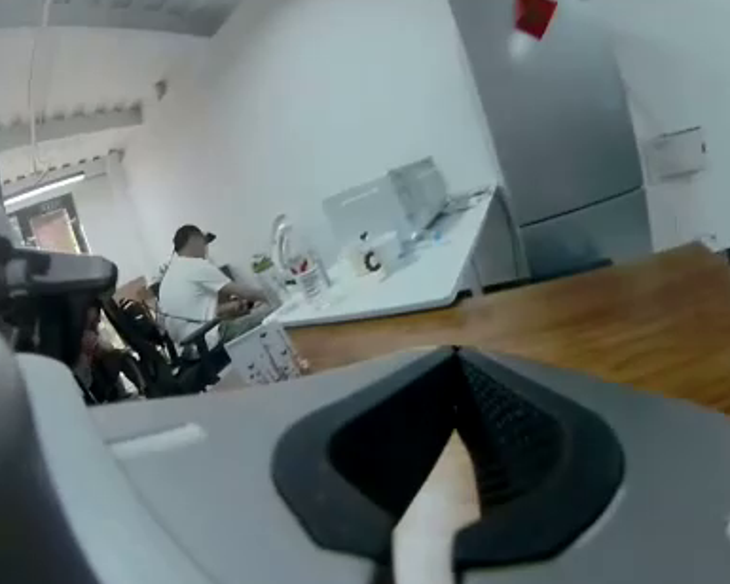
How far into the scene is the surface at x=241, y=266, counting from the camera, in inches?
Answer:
around 95.1in
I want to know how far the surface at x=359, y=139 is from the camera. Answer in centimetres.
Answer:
around 140.9cm
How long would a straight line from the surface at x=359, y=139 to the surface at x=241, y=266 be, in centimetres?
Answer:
around 151.4cm
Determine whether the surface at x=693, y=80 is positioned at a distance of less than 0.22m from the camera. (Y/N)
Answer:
N
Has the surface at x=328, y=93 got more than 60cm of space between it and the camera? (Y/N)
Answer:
Y
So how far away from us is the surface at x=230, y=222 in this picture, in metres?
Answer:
around 2.236m
